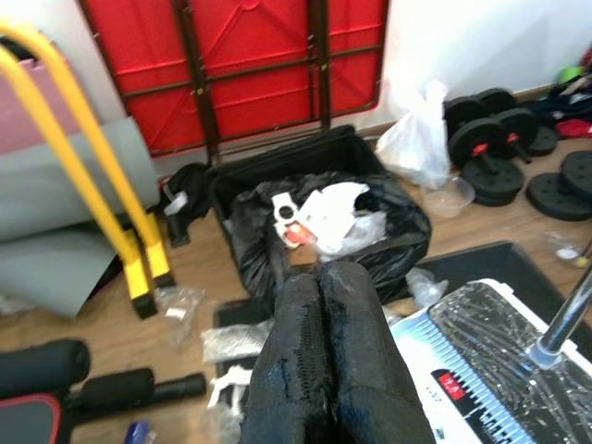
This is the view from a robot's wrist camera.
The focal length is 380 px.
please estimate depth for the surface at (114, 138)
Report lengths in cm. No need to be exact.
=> 105 centimeters
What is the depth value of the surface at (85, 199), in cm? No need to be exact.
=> 96 centimeters
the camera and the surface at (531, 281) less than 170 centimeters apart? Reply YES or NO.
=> YES
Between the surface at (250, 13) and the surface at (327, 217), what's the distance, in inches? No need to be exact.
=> 25 inches
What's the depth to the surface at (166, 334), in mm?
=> 1006 millimeters
